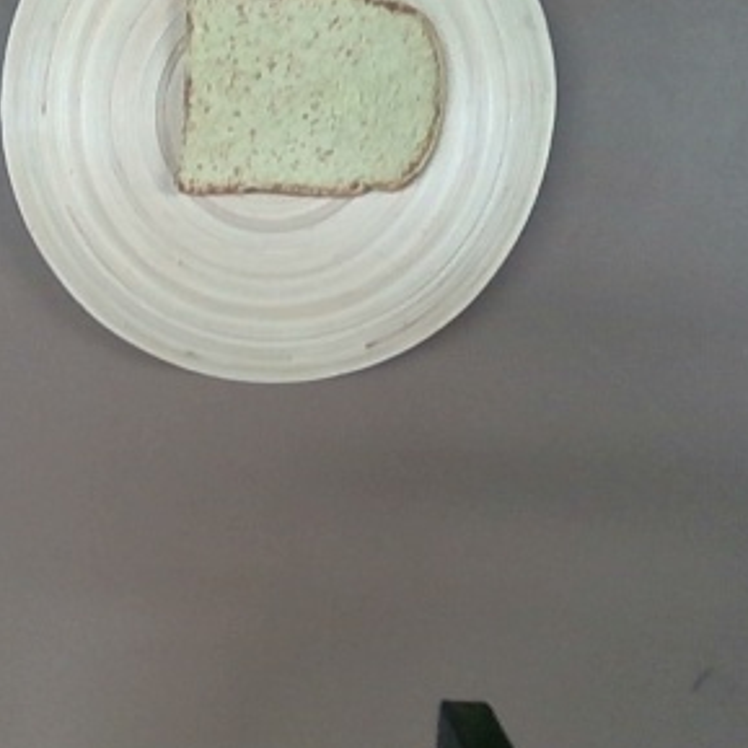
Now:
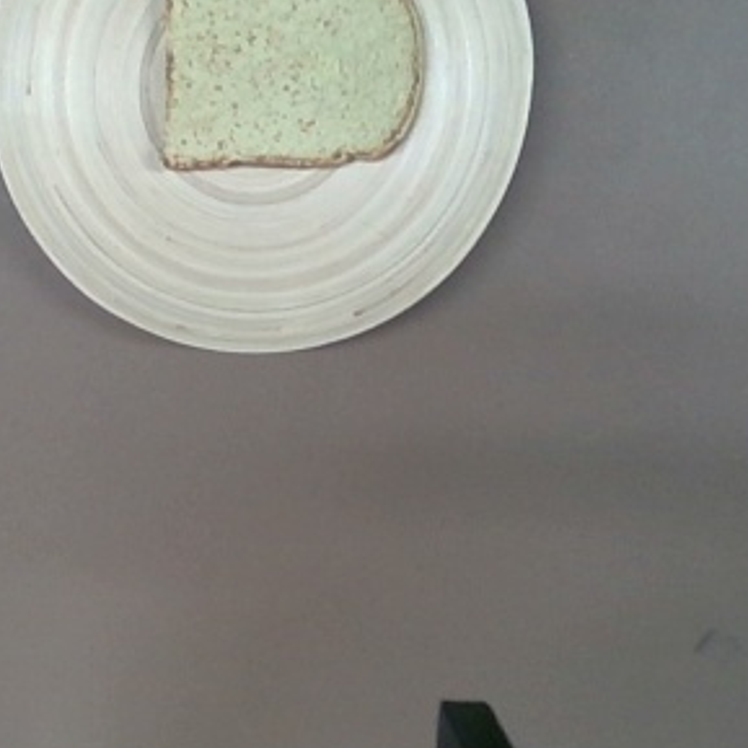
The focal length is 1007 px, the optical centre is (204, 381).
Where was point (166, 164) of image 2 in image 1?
[181, 188]
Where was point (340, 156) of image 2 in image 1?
[357, 186]
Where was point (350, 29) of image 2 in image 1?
[372, 60]
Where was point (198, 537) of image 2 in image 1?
[199, 562]
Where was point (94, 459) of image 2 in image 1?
[97, 481]
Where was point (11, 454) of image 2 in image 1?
[13, 474]
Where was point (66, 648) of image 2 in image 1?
[62, 670]
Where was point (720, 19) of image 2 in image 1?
[742, 61]
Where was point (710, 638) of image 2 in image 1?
[708, 676]
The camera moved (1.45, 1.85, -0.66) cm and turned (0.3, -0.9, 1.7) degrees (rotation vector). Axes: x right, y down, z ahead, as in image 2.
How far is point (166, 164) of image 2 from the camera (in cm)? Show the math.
Same point in image 1: (181, 188)
Lens distortion: small
Corrected for the turn = (181, 188) rotated by (-0.3, 0.9, -1.7) degrees = (191, 194)
Disparity in y = 194 − 164 = 30 px
Pixels from centre = 194 − 381 = -187 px
Depth = (focal length × move down − pixels from centre × move ahead) ÷ disparity = (1007 × 1.85 − (-187) × (-0.66)) ÷ 30 = (1862.95 − 123.42) ÷ 30 = 1739.53 ÷ 30 = 58.0 cm
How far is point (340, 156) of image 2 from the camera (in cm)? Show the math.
Same point in image 1: (357, 186)
Lens distortion: small
Corrected for the turn = (357, 186) rotated by (-0.3, 0.9, -1.7) degrees = (367, 186)
Disparity in y = 186 − 156 = 30 px
Pixels from centre = 186 − 381 = -195 px
Depth = (focal length × move down − pixels from centre × move ahead) ÷ disparity = (1007 × 1.85 − (-195) × (-0.66)) ÷ 30 = (1862.95 − 128.7) ÷ 30 = 1734.25 ÷ 30 = 57.8 cm
